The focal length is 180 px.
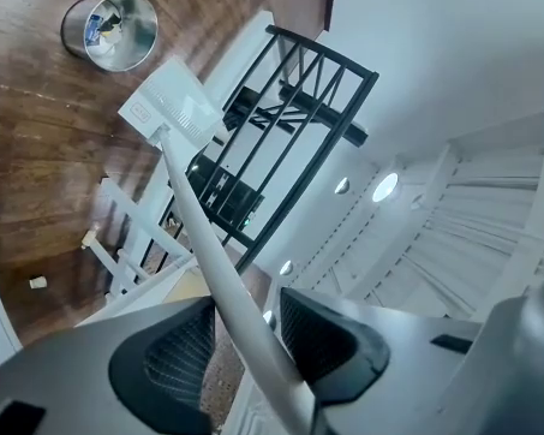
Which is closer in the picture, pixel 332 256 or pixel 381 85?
pixel 381 85

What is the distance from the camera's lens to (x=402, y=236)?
97.77 inches

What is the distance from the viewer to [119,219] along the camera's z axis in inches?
40.40

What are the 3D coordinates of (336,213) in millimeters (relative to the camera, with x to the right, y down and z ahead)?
(1922, -106, 5280)

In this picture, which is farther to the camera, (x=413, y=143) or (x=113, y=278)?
(x=413, y=143)

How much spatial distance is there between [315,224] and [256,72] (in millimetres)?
4463

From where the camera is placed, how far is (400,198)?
335.9 cm

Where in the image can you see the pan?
[171, 106]

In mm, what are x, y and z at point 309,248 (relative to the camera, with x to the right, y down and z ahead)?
(1143, 944, 5552)

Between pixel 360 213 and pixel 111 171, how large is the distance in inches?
179.19

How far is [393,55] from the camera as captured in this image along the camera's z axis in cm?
153.5

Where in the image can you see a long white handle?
(210, 256)

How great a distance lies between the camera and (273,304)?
4.87 m

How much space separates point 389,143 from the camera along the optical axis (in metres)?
3.50

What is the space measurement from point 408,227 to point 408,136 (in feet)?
5.80

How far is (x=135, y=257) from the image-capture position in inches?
52.01

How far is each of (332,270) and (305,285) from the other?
82.2 cm

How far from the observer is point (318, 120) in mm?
1896

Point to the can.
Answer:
[114,29]

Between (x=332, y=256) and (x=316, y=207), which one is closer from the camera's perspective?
(x=332, y=256)
